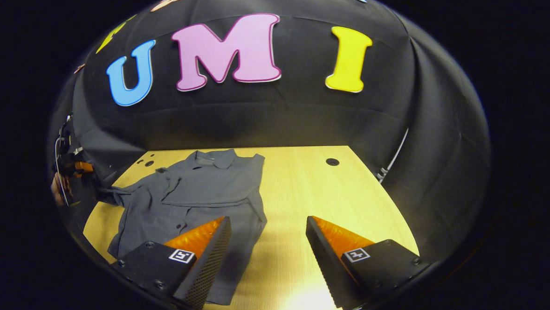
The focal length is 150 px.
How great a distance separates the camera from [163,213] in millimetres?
304

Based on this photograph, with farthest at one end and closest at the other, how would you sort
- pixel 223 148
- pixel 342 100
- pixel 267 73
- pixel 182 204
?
1. pixel 223 148
2. pixel 342 100
3. pixel 267 73
4. pixel 182 204

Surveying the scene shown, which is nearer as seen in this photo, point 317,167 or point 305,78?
point 305,78

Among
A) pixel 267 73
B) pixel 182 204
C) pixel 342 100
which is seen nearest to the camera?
pixel 182 204

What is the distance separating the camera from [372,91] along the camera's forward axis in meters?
0.452

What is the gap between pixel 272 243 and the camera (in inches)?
10.51

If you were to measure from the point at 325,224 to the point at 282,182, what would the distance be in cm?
33.4

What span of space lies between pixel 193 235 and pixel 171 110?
0.573 metres

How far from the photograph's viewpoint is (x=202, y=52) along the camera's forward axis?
1.060ft

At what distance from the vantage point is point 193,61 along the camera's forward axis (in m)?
0.340

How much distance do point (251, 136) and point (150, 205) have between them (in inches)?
19.28

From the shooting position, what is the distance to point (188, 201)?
364 millimetres

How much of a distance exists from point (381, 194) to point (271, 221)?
0.368 m

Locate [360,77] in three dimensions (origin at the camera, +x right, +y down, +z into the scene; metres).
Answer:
(0.323, -0.325, 0.414)

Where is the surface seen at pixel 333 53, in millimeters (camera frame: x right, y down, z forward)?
(201, -378, 357)

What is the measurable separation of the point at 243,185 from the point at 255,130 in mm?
259

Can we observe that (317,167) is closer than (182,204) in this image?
No

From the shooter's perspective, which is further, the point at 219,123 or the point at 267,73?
the point at 219,123

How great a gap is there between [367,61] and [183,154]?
887 millimetres

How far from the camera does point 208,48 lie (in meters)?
0.316

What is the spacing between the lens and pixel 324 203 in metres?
0.372

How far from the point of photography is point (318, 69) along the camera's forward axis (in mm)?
407

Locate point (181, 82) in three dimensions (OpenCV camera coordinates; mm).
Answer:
(-322, -287, 386)
